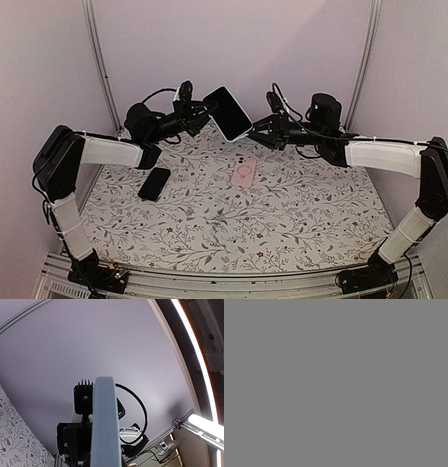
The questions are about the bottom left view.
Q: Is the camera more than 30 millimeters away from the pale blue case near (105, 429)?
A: yes
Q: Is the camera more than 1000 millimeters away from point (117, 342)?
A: no
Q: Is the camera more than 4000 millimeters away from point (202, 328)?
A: no
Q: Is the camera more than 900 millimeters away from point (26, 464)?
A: no
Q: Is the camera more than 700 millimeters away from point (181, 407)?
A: yes
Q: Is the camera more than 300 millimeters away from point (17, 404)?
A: yes
